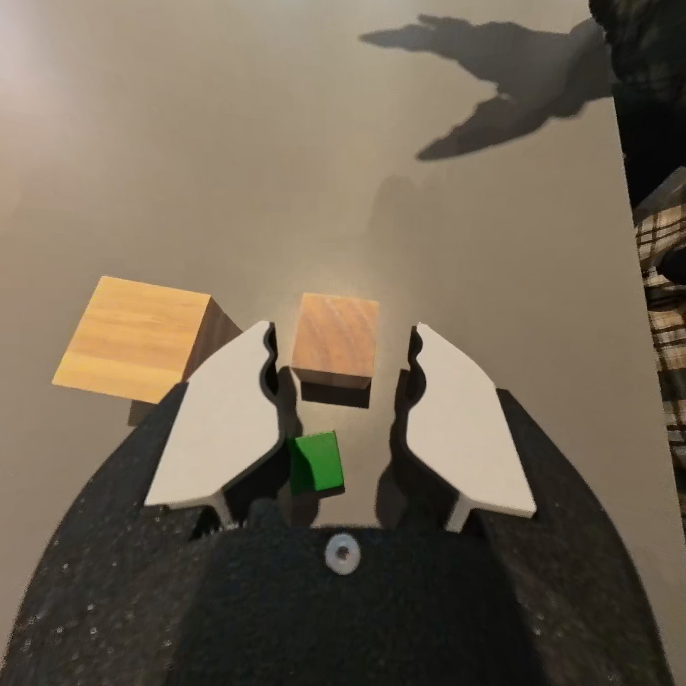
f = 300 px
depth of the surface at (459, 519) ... 6.3 centimeters
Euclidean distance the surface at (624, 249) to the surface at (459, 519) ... 24.1 centimeters
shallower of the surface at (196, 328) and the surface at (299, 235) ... The surface at (196, 328)
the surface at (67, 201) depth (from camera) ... 20.7 centimeters
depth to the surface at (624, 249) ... 20.4 centimeters
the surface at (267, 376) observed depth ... 9.6 centimeters
